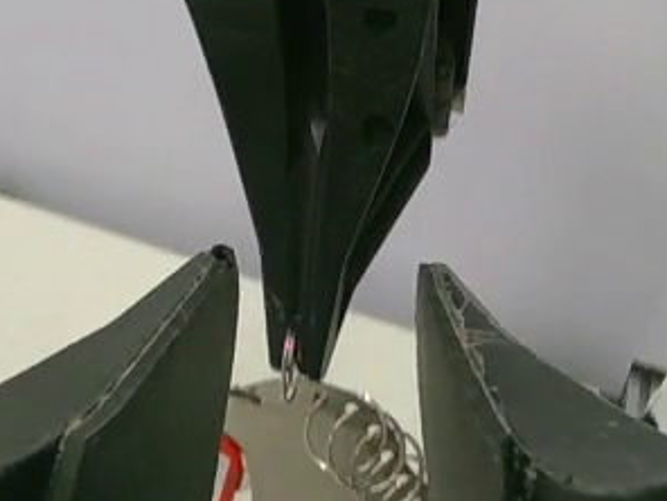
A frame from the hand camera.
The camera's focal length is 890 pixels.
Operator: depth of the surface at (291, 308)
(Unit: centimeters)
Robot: 24.0
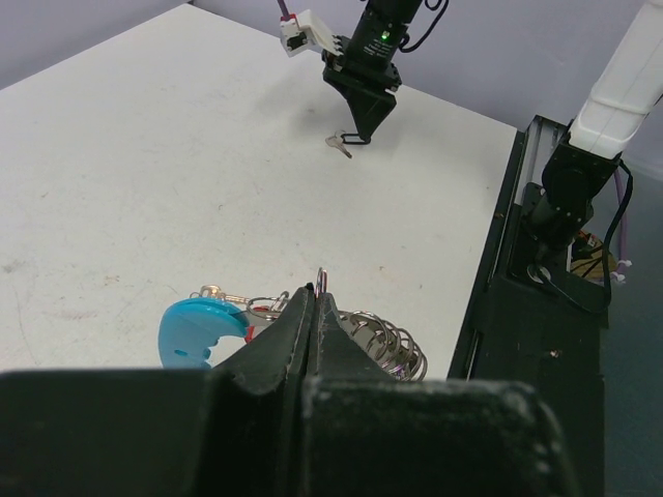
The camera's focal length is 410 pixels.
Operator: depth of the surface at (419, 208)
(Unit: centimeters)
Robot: 55.0
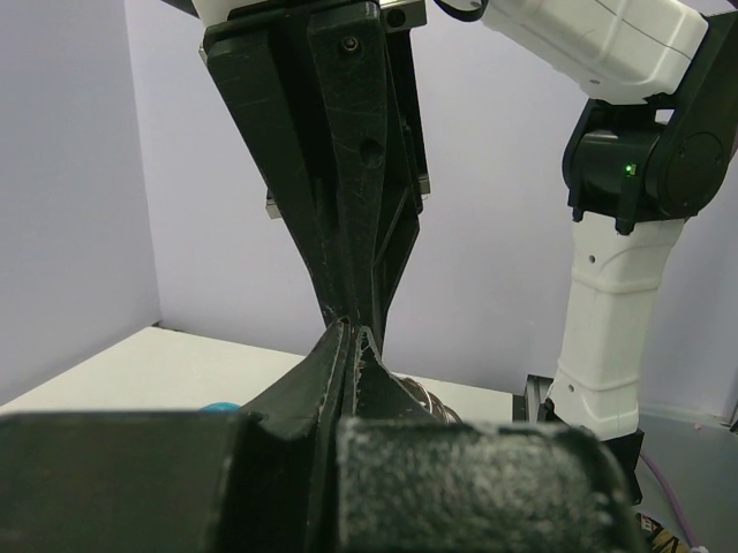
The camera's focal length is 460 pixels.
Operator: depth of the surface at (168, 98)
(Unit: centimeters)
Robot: 79.9
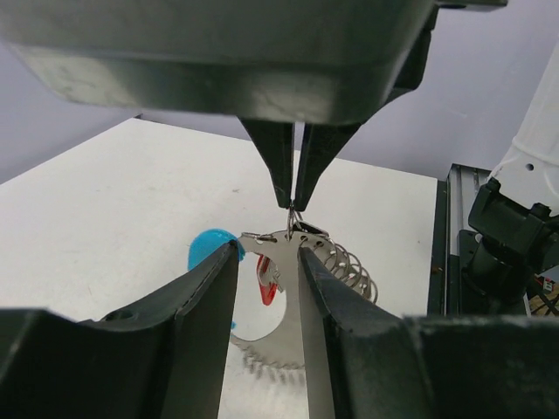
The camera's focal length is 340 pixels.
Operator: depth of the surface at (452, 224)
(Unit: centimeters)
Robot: 52.4
